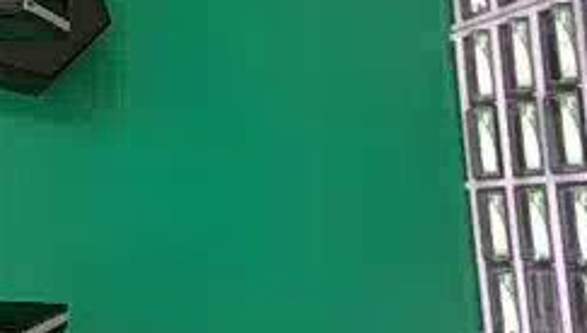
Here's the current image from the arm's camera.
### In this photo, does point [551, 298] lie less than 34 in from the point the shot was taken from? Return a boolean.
true

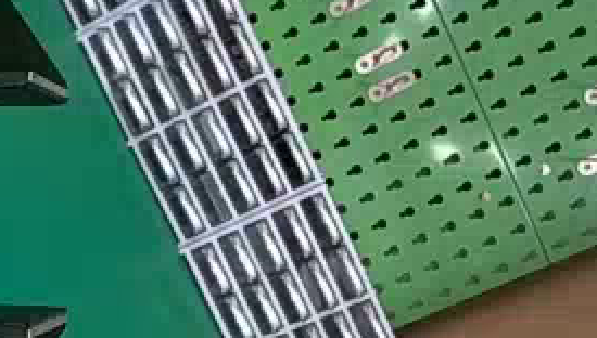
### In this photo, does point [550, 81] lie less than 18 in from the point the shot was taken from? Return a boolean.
false

